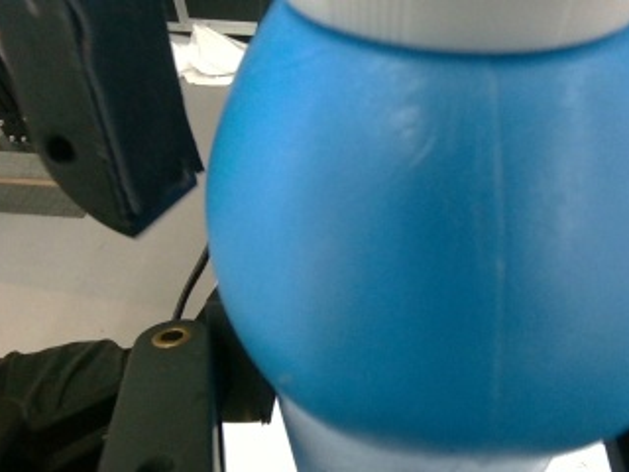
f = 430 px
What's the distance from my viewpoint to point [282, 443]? ~27.3 centimetres.
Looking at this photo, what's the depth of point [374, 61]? ~5.0 centimetres.
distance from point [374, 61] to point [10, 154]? ~169.1 centimetres.
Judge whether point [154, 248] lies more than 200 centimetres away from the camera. Nope.
